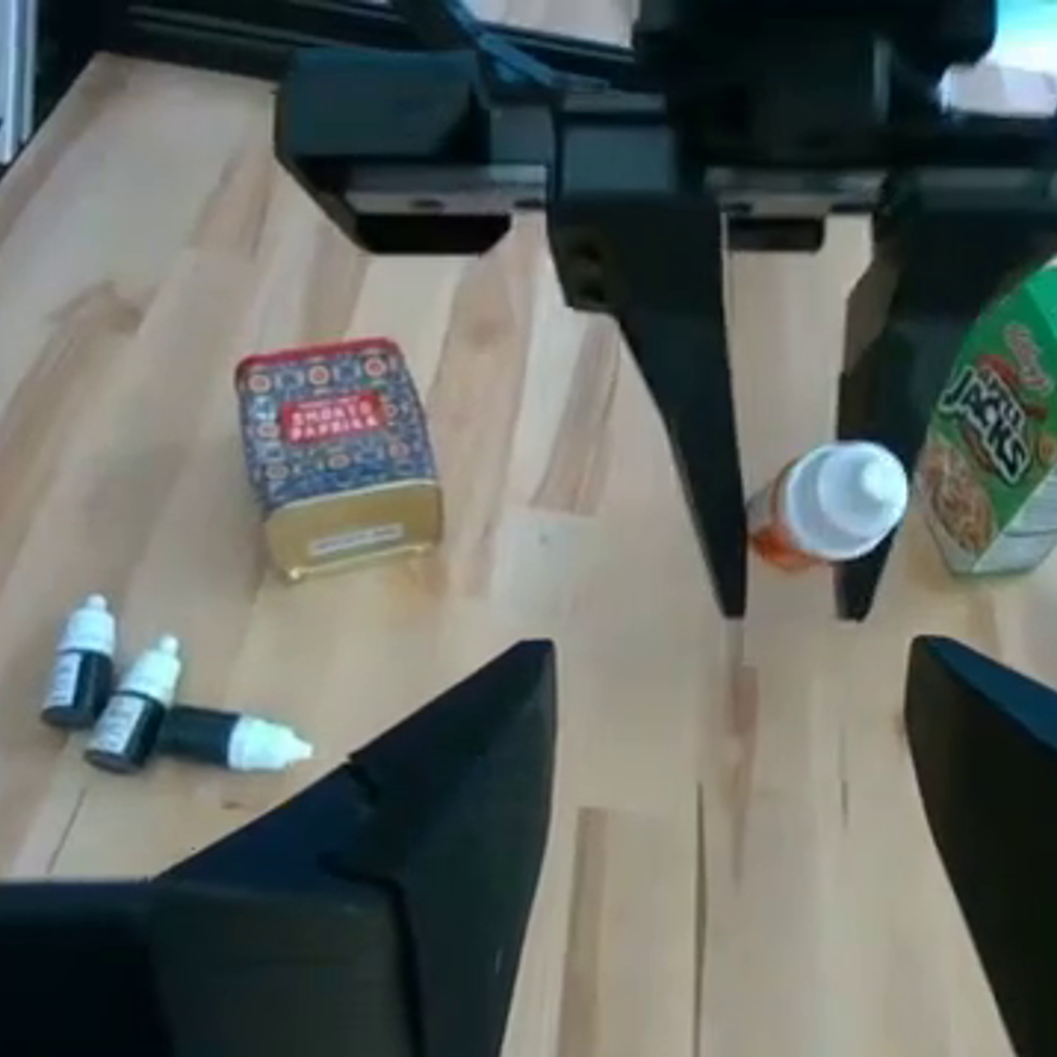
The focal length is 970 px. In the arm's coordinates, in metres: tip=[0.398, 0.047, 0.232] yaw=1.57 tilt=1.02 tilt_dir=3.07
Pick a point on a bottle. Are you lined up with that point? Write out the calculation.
Bottle: at (822, 503)
Where the gripper would land if lowered vertically: (611, 1054)
Error right in the image ≈ 0.015 m
Error up in the image ≈ 0.039 m
Image right, in the arm's axes = (cos(yaw), sin(yaw)) = (cos(1.57), sin(1.57)) = (0.001, 1.000)
Image up, in the arm's axes = (-sin(yaw), cos(yaw)) = (-1.000, 0.001)
Move = error right × image right + error up × image up = 0.015 × (0.001, 1.000) + 0.039 × (-1.000, 0.001) = (-0.039, 0.015) m
Target = tip + move = (0.398, 0.047) + (-0.039, 0.015) = (0.359, 0.062) m
Distance to move = √((-0.039)² + 0.015²) = 0.042 m
Lined up (within 0.02 m)? 0.042 ≥ 0.02, so no
